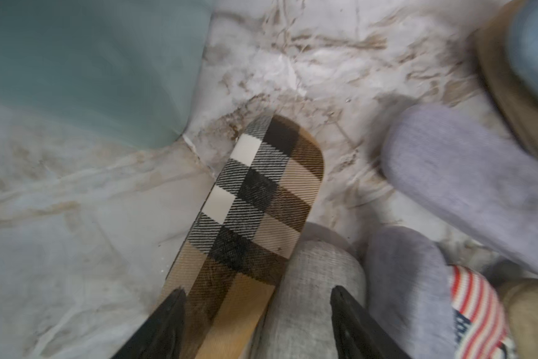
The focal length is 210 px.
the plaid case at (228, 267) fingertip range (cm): 2.4
